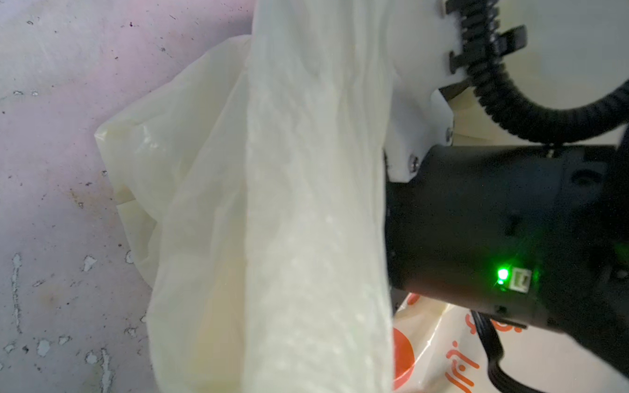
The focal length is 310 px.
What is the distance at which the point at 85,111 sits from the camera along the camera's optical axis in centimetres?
20.3

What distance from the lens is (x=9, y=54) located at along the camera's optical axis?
20.0cm

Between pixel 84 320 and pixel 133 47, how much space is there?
17.3 cm

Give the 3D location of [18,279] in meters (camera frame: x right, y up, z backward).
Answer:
(-0.170, -0.044, -0.164)

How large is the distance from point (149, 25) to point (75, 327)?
0.643ft

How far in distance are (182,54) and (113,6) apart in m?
0.054

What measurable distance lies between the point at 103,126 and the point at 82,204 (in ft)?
0.162

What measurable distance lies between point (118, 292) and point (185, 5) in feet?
0.652

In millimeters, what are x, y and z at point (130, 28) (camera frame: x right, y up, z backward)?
(-130, 108, -229)

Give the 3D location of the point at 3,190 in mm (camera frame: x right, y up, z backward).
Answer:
(-185, 3, -176)

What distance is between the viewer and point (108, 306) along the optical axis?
0.567 ft

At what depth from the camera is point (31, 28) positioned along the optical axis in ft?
0.685

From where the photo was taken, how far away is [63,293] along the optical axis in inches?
6.63

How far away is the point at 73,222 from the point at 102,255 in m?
0.025

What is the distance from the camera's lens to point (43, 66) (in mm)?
204

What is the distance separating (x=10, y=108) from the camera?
0.625 ft

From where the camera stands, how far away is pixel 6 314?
157mm

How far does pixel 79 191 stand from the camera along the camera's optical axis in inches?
7.38
